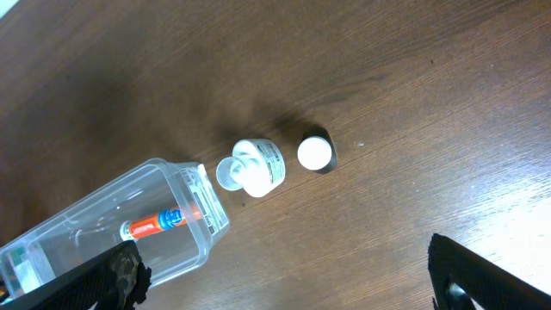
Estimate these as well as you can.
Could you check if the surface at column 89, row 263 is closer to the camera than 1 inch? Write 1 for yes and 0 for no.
0
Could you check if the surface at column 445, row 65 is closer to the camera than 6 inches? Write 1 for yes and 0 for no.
0
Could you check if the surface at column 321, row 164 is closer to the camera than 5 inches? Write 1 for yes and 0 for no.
0
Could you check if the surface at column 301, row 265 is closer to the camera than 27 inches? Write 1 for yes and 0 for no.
1
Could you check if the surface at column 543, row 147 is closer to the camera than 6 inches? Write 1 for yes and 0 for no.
0
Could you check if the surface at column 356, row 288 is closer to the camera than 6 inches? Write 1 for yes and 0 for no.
0
